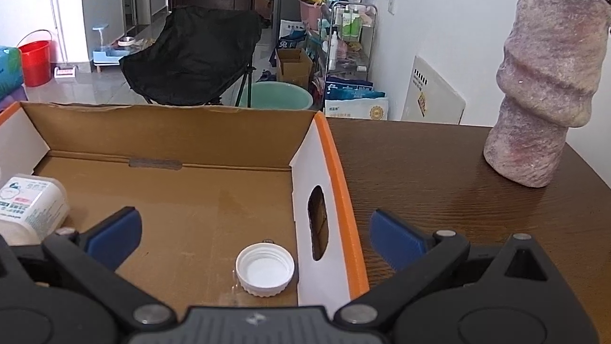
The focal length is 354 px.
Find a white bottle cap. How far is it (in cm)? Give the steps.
Position in the image: (265, 270)
Edges: (234, 269), (295, 269)
Span in the image = 295 - 234 = 61 px
Actual span ~ 4.2 cm
Distance from the camera = focal length * actual span / span in the image = 354 * 4.2 / 61 = 24.4 cm
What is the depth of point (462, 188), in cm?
33.1
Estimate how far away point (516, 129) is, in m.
0.323
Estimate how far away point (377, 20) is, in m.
1.717
